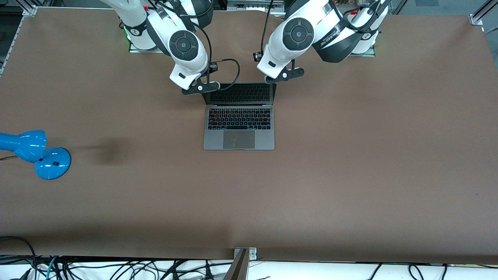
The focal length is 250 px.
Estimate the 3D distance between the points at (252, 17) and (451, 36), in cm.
101.5
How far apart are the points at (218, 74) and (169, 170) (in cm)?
50.2
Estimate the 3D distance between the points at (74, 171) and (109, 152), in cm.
15.7
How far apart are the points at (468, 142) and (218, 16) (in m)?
1.30
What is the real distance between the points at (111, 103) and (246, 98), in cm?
62.1
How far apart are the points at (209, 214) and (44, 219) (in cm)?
65.0
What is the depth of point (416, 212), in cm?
101.0
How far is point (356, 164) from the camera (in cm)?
107.0
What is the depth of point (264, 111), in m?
1.14
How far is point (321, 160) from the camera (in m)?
1.08
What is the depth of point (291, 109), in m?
1.15
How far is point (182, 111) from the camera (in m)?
1.15
